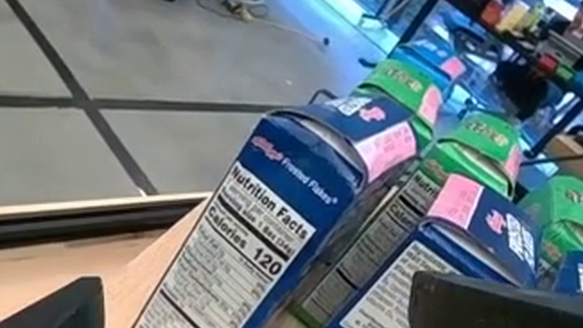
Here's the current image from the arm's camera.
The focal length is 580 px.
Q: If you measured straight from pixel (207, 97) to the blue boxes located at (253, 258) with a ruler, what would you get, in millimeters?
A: 2061 millimeters.
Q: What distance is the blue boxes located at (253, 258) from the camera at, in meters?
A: 0.206 meters.
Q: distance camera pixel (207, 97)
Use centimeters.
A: 222.2 centimeters.
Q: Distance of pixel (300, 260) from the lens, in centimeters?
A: 20.1 centimeters.
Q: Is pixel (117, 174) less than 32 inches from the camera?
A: No.
